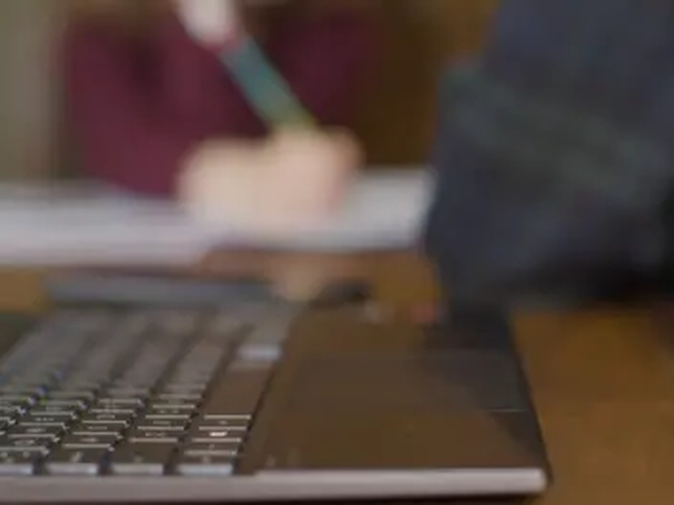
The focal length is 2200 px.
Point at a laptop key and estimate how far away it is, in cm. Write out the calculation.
Pixel: (238, 391)
Edges: (207, 419), (265, 362)
Size in pixels = √((265 - 207)² + (419 - 362)²) = 81 px
True size ≈ 3.1 cm
Distance from the camera = focal length · true size / size in pixels = 2200 · 3.1 / 81 = 84.2 cm
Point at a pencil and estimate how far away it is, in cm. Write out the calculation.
Pixel: (263, 85)
Edges: (228, 44), (307, 127)
Size in pixels = √((307 - 228)² + (127 - 44)²) = 115 px
True size ≈ 6.8 cm
Distance from the camera = focal length · true size / size in pixels = 2200 · 6.8 / 115 = 130.1 cm
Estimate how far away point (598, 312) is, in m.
0.960
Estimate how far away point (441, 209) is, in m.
0.996
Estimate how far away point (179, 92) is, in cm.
136.6
